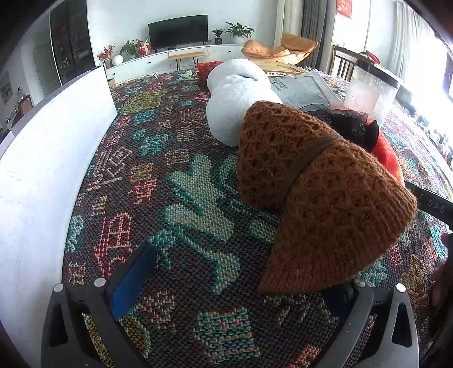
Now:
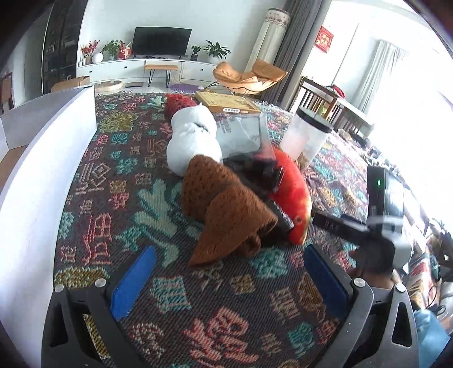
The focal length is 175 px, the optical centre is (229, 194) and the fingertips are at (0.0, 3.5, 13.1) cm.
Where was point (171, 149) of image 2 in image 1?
[212, 108]
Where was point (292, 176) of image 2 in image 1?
[380, 138]
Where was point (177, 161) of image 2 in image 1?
[224, 120]
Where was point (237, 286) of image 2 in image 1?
[329, 310]
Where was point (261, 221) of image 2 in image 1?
[408, 206]
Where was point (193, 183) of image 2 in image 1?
[258, 145]
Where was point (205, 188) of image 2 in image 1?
[284, 151]
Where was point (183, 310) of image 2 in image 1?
[248, 359]
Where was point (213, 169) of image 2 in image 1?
[294, 116]
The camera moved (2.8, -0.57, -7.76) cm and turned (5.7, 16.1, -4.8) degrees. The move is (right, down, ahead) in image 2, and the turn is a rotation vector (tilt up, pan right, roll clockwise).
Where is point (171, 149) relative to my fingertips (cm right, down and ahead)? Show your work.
In image 1: (212, 108)
Lens distortion: too large to triangulate
Depth ≈ 21.7 cm
Right of the camera ≈ -7.7 cm
Down from the camera ≈ -6.0 cm
Offset = (right, down, depth) - fingertips = (-7.7, -6.0, 21.7) - (0.0, 3.5, 13.1) = (-7.7, -9.5, 8.6) cm
Between the fingers? no
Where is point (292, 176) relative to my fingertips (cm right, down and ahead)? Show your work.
In image 1: (380, 138)
Lens distortion: too large to triangulate
Depth ≈ 24.9 cm
Right of the camera ≈ 9.5 cm
Down from the camera ≈ -2.8 cm
Offset = (right, down, depth) - fingertips = (9.5, -2.8, 24.9) - (0.0, 3.5, 13.1) = (9.5, -6.3, 11.8) cm
Between the fingers? no
